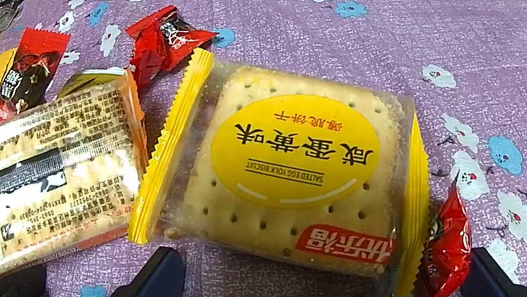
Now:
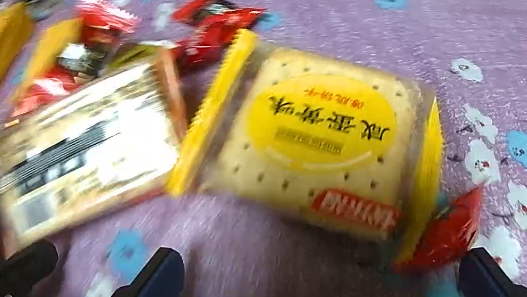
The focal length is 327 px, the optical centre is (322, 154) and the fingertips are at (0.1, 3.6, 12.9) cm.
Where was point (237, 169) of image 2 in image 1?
[206, 210]
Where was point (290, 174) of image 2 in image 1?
[267, 211]
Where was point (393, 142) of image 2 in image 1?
[378, 165]
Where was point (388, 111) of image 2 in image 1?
[369, 131]
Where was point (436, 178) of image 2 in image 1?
[426, 198]
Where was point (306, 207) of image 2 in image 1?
[290, 247]
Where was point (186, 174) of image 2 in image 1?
[148, 218]
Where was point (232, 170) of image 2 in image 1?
[201, 211]
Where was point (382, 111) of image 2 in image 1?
[363, 131]
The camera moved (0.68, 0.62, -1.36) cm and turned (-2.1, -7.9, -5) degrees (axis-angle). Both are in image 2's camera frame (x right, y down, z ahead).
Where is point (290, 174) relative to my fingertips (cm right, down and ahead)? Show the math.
Same point in image 1: (267, 211)
Lens distortion: small
With the camera's turn undone = (267, 211) rotated by (2.1, 7.9, 5) degrees = (309, 195)
Parallax in y = 195 - 174 = 21 px
Pixels from centre = 195 - 154 = 41 px
Depth = (focal length · move down - pixels from centre · move ahead) / parallax = (327 · 0.62 - 41 · (-1.36)) / 21 = (202.74 - (-55.76)) / 21 = 258.5 / 21 = 12.3 cm
Right of the camera = (x - centre x) · depth / focal length = (290 - 322) · 12.3 / 327 = -1.2 cm
Down from the camera = (y - centre y) · depth / focal length = (174 - 154) · 12.3 / 327 = 0.8 cm
From the fingertips = (right, down, depth) - fingertips = (-1.2, 0.8, 12.3) - (0.1, 3.6, 12.9) = (-1.3, -2.8, -0.6) cm
Between the fingers? no
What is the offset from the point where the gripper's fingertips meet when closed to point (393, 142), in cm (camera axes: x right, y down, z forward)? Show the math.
Same point in image 1: (378, 165)
Lens distortion: small
With the camera's turn undone = (378, 165) rotated by (2.1, 7.9, 5) degrees = (425, 160)
Parallax in x = 425 - 393 = 32 px
Pixels from centre = 425 - 322 = 103 px
Depth = (focal length · move right - pixels from centre · move ahead) / parallax = (327 · 0.68 - 103 · (-1.36)) / 32 = (222.36 - (-140.08)) / 32 = 362.44 / 32 = 11.3 cm
Right of the camera = (x - centre x) · depth / focal length = (393 - 322) · 11.3 / 327 = 2.5 cm
Down from the camera = (y - centre y) · depth / focal length = (142 - 154) · 11.3 / 327 = -0.4 cm
From the fingertips = (right, down, depth) - fingertips = (2.5, -0.4, 11.3) - (0.1, 3.6, 12.9) = (2.4, -4.0, -1.6) cm
Between the fingers? no
